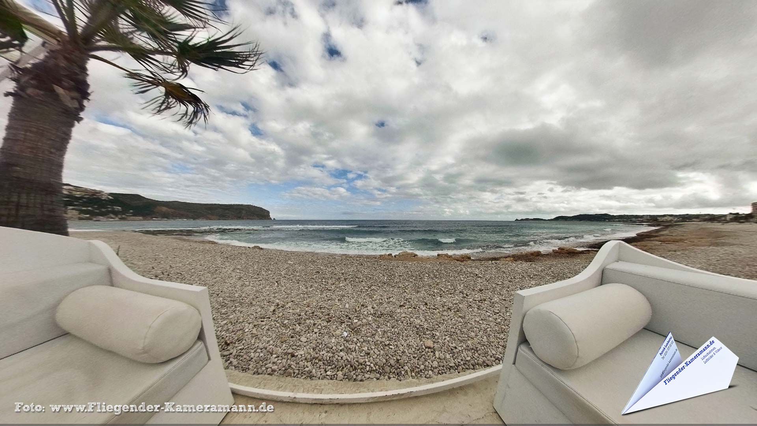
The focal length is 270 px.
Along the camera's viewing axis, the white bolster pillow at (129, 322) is 0.966 meters out.
